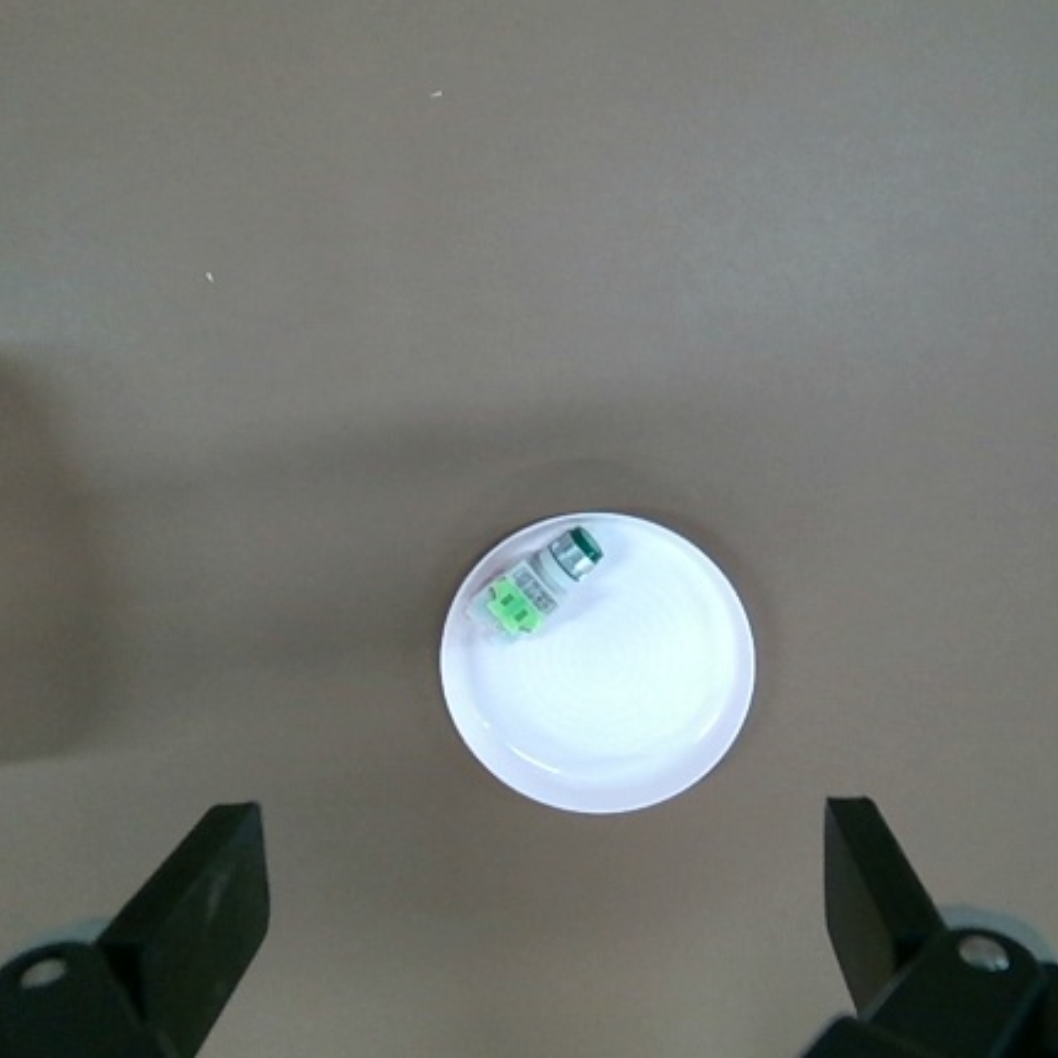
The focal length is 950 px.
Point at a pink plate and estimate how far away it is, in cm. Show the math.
Location: (627, 740)
Edge pixels: (440, 664), (757, 664)
Span in pixels = 757 - 440 = 317 px
Actual span ≈ 18.6 cm
Distance from the camera = focal length * actual span / span in pixels = 950 * 18.6 / 317 = 55.7 cm
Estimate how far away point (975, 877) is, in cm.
58.3
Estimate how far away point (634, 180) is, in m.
0.53
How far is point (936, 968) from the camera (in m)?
0.10
